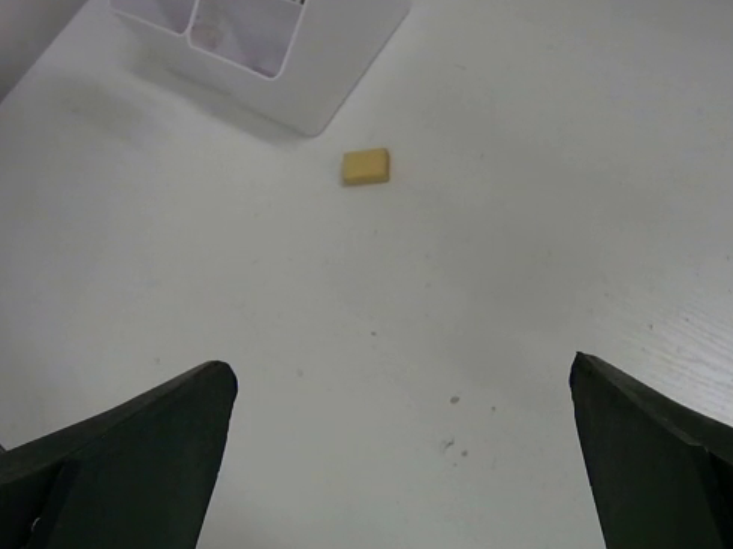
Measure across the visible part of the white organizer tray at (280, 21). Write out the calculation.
Physical size ≈ 20.4 cm
Opposite edges: (136, 33), (391, 33)
Size in the image = 391 - 136 = 255 px
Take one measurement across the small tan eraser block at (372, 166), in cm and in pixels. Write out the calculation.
Physical size ≈ 3.5 cm
Opposite edges: (343, 166), (389, 166)
Size in the image = 389 - 343 = 46 px
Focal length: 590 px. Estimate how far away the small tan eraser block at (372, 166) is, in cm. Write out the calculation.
Depth = focal length × physical size / size in the image = 590 × 3.5 / 46 = 44.9 cm
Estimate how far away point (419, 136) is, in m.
0.437
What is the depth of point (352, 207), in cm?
42.9
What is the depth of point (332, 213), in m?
0.432
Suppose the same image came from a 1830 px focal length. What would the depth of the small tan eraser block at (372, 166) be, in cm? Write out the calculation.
Depth = focal length × physical size / size in the image = 1830 × 3.5 / 46 = 139.2 cm
